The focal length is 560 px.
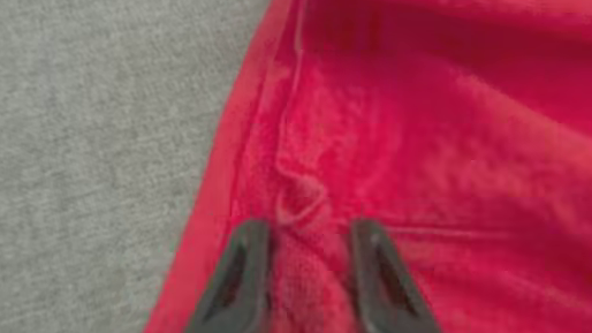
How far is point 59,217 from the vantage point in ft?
0.354

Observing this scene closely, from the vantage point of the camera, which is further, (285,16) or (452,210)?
(285,16)

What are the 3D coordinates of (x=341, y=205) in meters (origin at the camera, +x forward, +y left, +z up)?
(0.109, -0.009, -0.008)

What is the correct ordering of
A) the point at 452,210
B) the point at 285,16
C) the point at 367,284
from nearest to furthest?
the point at 367,284 < the point at 452,210 < the point at 285,16

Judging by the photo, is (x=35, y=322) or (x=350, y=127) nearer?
(x=35, y=322)

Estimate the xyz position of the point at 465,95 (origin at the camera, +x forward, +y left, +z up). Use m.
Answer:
(0.116, -0.035, 0.015)

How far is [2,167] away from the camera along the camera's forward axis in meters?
0.113

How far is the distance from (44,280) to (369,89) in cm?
7.4

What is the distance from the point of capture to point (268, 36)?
13.2 centimetres

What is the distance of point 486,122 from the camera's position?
112 millimetres

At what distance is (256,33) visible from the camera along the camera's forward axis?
0.132 metres

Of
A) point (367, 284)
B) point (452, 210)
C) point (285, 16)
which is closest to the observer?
point (367, 284)

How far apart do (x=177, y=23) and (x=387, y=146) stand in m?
0.061

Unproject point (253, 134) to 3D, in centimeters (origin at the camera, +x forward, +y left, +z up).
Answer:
(11.6, 0.8, 0.6)

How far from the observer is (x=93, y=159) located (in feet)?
0.379

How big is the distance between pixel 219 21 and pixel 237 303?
0.081 m

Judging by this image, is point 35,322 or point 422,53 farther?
point 422,53

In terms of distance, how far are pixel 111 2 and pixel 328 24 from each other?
0.181 ft

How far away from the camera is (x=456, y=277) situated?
10.0 cm

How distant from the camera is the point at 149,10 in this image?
0.467 ft

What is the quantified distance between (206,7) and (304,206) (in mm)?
65

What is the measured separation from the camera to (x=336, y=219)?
0.348ft

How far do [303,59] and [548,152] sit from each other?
0.178ft
